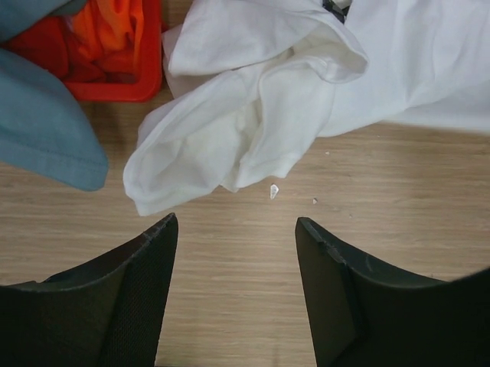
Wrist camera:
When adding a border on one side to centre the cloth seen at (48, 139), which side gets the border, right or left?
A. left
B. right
A
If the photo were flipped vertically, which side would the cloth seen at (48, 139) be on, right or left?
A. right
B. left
B
